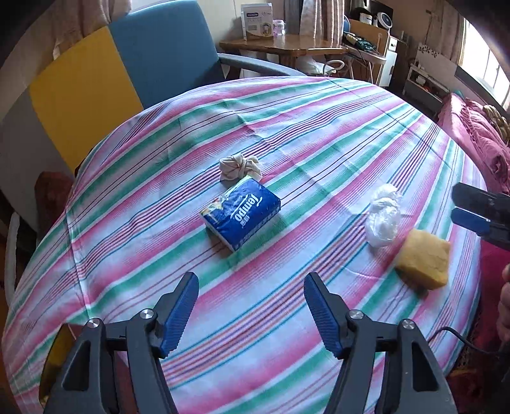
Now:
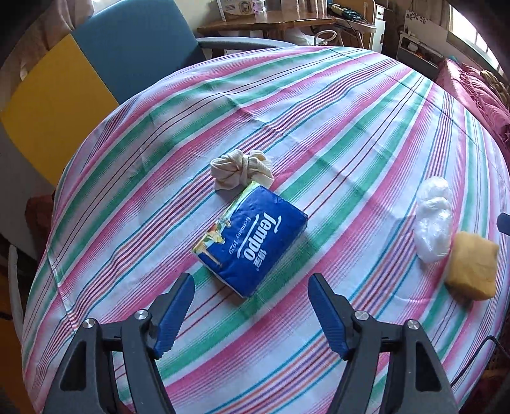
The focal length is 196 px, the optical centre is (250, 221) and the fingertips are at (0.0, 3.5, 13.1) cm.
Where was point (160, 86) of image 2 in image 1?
[188, 98]
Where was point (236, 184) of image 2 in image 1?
[235, 177]
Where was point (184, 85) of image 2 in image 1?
[207, 100]
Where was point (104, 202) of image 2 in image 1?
[131, 178]
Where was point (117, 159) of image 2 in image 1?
[147, 148]
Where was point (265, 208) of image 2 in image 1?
[252, 192]
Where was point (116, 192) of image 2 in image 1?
[142, 172]
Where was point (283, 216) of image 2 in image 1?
[264, 197]
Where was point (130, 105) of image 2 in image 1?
[162, 107]
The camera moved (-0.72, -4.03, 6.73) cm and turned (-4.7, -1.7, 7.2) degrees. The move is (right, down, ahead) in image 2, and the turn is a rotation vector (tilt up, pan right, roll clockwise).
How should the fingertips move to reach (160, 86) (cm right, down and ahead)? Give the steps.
Match in image 1: (188, 98)
Lens distortion: too large to triangulate
Depth ≈ 19.3 cm
Right of the camera ≈ -11.9 cm
Down from the camera ≈ -17.9 cm
Offset = (right, down, depth) − fingertips = (-11.9, -17.9, 19.3) − (0.0, 3.5, 13.1) = (-11.9, -21.4, 6.2) cm
Is that point where the fingertips would close? no
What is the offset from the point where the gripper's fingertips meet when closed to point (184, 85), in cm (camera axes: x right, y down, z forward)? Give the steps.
Match in image 1: (207, 100)
Lens distortion: too large to triangulate
Depth ≈ 19.8 cm
Right of the camera ≈ -8.5 cm
Down from the camera ≈ -17.6 cm
Offset = (right, down, depth) − fingertips = (-8.5, -17.6, 19.8) − (0.0, 3.5, 13.1) = (-8.5, -21.1, 6.7) cm
Is that point where the fingertips would close? no
